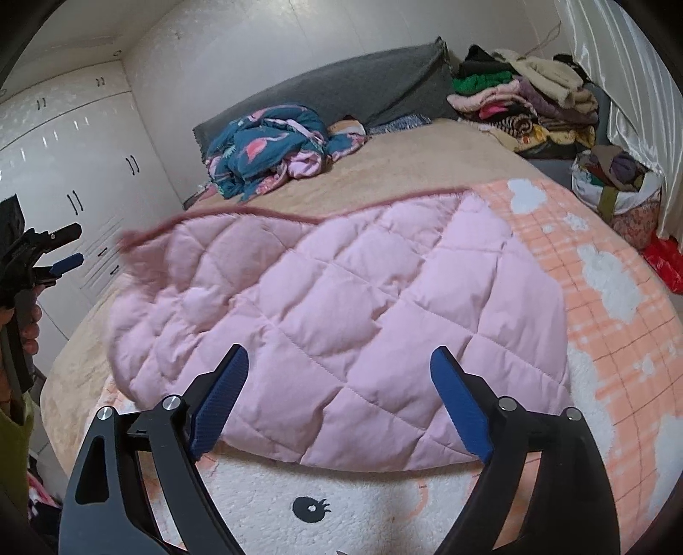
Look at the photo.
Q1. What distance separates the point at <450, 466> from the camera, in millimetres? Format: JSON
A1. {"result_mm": 162}

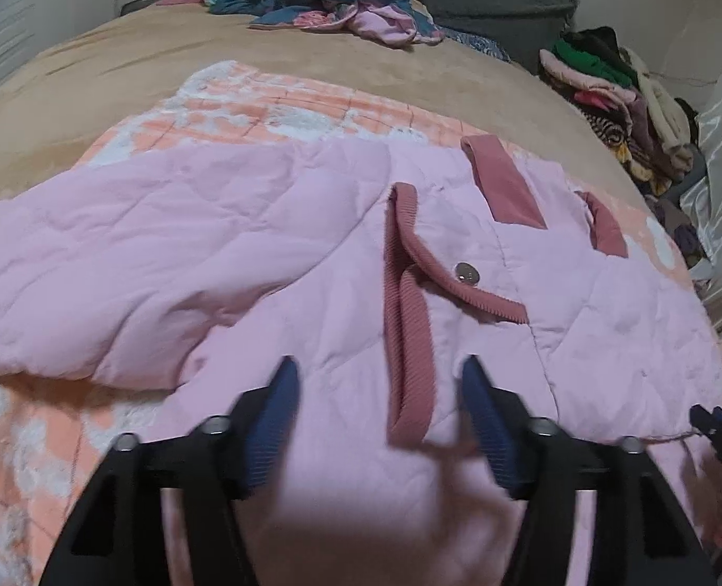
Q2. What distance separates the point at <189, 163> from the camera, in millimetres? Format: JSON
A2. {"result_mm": 189}

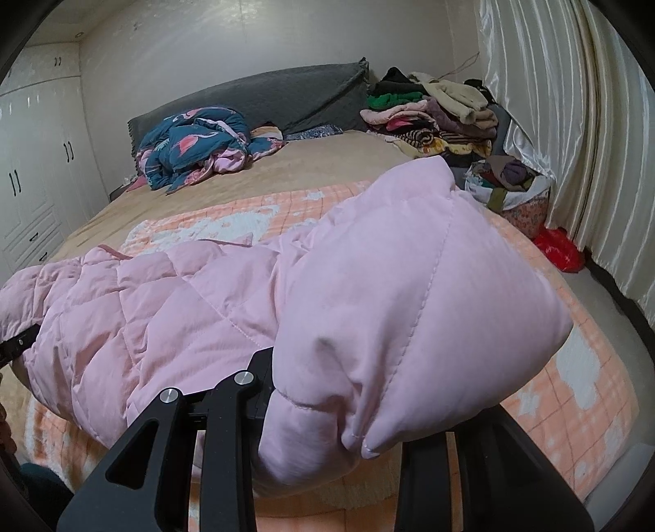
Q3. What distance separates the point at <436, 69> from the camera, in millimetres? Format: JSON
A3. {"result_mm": 1567}

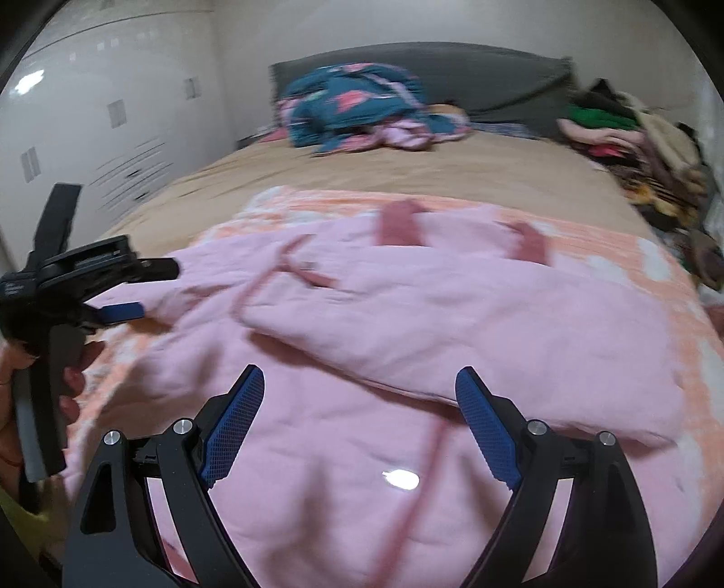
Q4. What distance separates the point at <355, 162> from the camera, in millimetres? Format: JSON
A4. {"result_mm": 807}

